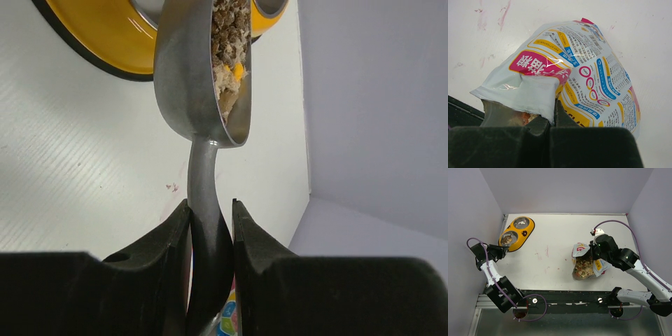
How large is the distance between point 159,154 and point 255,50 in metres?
0.247

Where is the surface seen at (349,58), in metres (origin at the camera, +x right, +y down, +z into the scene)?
(0.267, -0.243, 0.589)

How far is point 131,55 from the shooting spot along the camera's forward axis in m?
0.238

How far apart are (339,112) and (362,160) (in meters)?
0.199

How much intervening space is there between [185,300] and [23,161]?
178mm

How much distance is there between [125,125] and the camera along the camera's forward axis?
0.274m

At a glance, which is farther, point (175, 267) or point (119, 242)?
point (119, 242)

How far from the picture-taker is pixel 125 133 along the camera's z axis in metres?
0.277

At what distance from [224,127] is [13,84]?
16.1 centimetres

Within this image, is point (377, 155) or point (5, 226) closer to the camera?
point (5, 226)

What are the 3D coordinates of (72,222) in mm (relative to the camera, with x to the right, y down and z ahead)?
(-144, 48, 254)

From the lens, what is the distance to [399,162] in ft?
2.502

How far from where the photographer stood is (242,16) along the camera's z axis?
0.167 metres

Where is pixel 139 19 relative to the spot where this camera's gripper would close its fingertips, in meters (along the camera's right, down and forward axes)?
(-0.060, -0.135, 0.060)

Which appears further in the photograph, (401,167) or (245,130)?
(401,167)

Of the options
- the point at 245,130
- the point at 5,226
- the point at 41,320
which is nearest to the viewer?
the point at 41,320

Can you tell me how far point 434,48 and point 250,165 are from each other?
0.395 m

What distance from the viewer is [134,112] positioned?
27.9cm

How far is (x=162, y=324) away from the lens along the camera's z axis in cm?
7.3

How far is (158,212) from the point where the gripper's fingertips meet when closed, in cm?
22.4

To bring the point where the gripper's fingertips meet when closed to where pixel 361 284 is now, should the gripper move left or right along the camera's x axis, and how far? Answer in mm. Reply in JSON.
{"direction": "right", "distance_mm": 22}

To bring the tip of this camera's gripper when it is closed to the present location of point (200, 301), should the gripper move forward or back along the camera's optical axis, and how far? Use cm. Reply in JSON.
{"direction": "back", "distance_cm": 4.2}

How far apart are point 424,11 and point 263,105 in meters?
0.304

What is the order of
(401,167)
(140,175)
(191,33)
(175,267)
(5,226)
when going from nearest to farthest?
1. (175,267)
2. (191,33)
3. (5,226)
4. (140,175)
5. (401,167)

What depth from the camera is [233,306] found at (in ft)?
1.731

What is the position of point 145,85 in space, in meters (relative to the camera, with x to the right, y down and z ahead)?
(-0.082, -0.089, 0.281)

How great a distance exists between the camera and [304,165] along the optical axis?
0.905 metres
